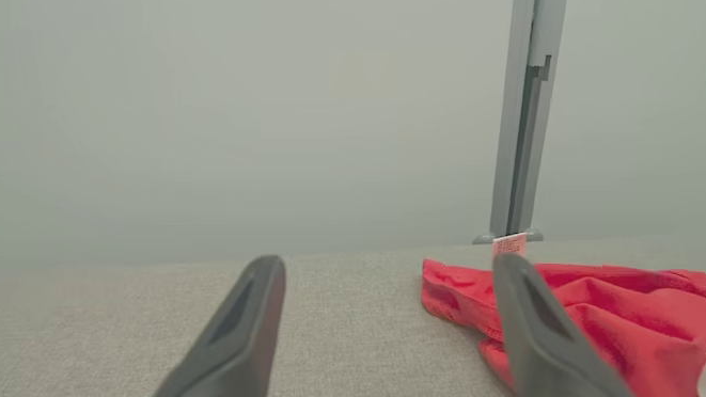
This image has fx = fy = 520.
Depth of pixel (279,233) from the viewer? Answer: Roughly 28.6 in.
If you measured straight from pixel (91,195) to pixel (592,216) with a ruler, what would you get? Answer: My estimate is 27.7 in.
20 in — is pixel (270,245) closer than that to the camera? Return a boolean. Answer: false
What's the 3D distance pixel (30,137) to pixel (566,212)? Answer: 28.5 in
